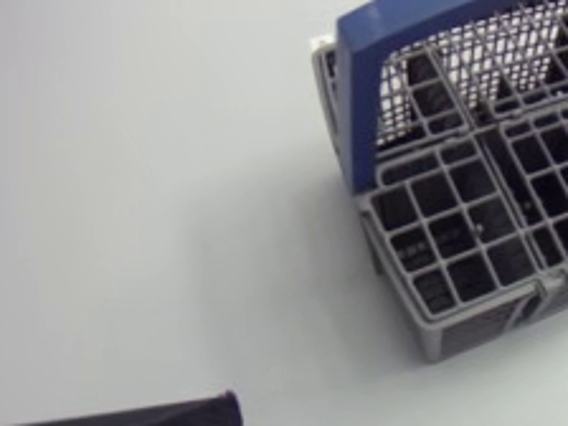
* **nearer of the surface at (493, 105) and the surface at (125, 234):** the surface at (493, 105)
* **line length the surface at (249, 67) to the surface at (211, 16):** 7 cm
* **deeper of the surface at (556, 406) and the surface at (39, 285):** the surface at (39, 285)
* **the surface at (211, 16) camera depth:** 47 cm
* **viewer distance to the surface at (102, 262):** 40 cm
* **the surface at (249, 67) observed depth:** 44 cm
